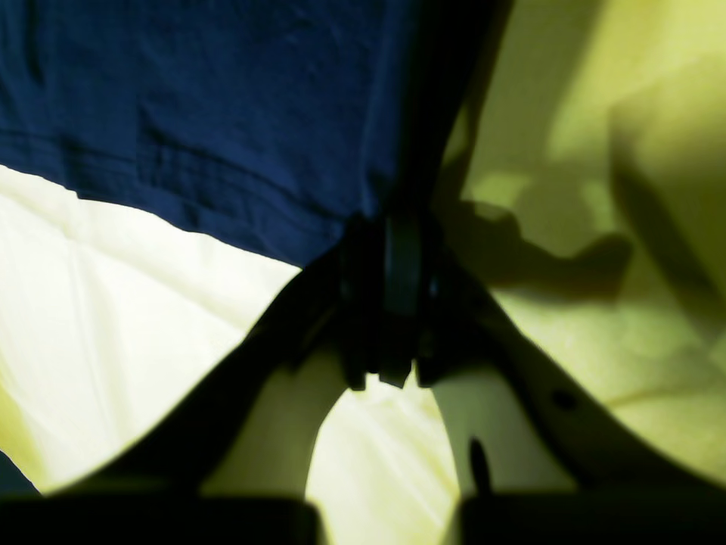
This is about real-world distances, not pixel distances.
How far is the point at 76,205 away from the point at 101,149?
59mm

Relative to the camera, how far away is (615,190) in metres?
0.089

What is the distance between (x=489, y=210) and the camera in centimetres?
10.7

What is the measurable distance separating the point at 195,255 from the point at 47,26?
114 millimetres

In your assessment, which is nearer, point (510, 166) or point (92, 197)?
point (510, 166)

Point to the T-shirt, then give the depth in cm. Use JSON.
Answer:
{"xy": [196, 113], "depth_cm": 14.8}

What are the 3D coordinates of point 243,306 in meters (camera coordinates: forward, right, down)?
(0.183, -0.052, 0.015)

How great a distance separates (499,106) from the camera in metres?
0.096

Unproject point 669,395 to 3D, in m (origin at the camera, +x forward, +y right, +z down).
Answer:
(0.099, 0.078, 0.031)

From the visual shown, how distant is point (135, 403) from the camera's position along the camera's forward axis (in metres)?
0.299

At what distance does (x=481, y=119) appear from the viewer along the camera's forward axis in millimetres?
99

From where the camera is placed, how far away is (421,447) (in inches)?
6.17

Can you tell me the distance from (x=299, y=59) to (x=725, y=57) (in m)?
0.097

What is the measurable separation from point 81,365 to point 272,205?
0.930 feet

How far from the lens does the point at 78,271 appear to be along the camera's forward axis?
0.263 meters

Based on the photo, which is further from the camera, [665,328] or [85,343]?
[85,343]

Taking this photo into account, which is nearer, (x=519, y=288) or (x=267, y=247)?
(x=519, y=288)

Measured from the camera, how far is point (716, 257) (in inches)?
3.28
